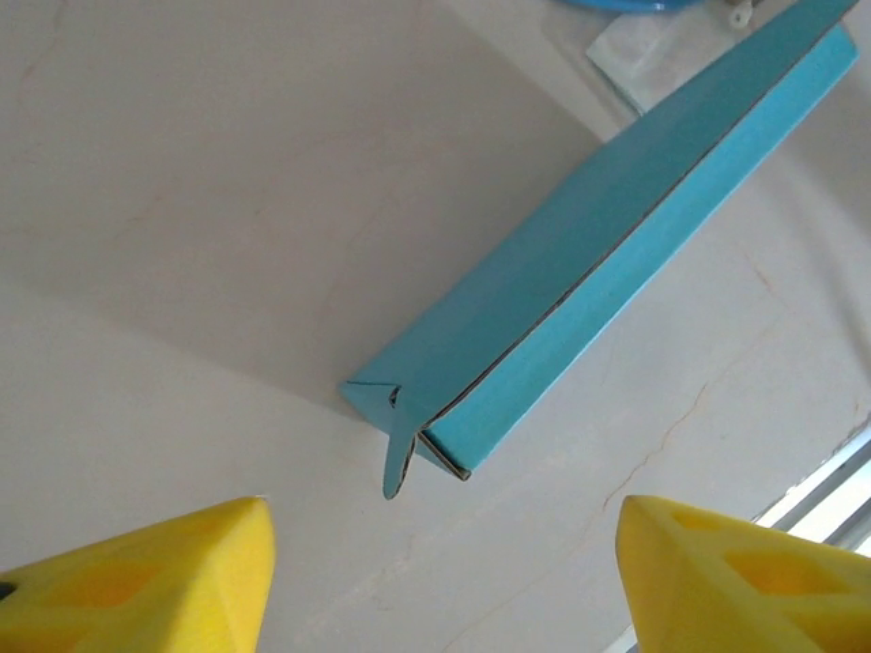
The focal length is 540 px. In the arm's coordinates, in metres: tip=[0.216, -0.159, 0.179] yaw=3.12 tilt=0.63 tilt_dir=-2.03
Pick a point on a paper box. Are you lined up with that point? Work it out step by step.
Paper box: pixel (769, 80)
Where the gripper would land if lowered vertically: (343, 440)
Gap right in the picture ≈ 0.120 m
Gap up in the picture ≈ 0.120 m
Picture right, in the arm's axes = (cos(yaw), sin(yaw)) = (cos(3.12), sin(3.12)) = (-1.000, 0.022)
Picture up, in the arm's axes = (-sin(yaw), cos(yaw)) = (-0.022, -1.000)
Move = gap right · picture right + gap up · picture up = 0.120 · (-1.000, 0.022) + 0.120 · (-0.022, -1.000) = (-0.123, -0.117) m
Goal = tip + move = (0.216, -0.159) + (-0.123, -0.117) = (0.093, -0.276) m
Length of the move = √((-0.123)² + (-0.117)²) = 0.170 m
Lined up (within 0.02 m)? 0.170 ≥ 0.02, so no
